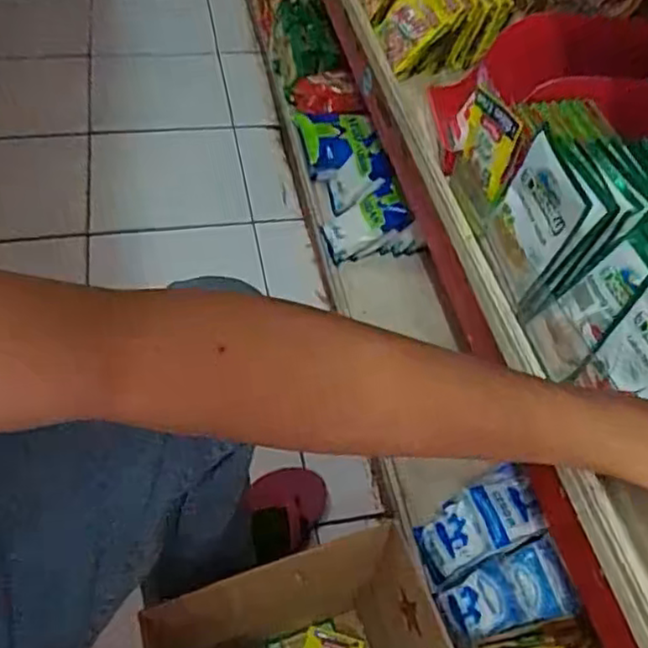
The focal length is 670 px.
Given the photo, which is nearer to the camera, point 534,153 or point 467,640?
point 534,153

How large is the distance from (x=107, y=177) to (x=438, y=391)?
1.287 m

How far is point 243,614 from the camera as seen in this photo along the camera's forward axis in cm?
61.4

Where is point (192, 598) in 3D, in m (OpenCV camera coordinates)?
(-0.113, 0.237, 0.575)

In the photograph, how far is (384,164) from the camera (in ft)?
3.750

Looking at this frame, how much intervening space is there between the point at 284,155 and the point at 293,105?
0.105 m

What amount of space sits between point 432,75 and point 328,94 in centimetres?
58.5

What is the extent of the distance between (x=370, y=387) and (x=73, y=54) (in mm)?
1568

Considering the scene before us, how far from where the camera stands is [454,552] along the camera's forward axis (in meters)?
0.786

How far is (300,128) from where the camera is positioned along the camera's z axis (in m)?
1.326

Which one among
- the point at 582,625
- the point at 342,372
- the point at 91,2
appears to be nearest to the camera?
the point at 342,372

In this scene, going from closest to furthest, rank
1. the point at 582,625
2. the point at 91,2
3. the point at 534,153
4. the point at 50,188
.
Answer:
the point at 534,153 < the point at 582,625 < the point at 50,188 < the point at 91,2

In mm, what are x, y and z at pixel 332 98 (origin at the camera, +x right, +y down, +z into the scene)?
(17, -435, 1287)

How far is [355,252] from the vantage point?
112.4cm

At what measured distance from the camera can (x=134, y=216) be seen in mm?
1405

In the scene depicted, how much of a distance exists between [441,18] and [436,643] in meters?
0.611

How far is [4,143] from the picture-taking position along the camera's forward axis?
1358 millimetres

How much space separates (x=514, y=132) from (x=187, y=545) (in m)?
0.451

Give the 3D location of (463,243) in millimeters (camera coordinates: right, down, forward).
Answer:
(118, -69, 565)

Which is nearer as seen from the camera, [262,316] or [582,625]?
[262,316]

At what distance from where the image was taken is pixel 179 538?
60.1 cm

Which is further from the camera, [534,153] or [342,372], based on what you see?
[534,153]

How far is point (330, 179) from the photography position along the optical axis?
1.219m
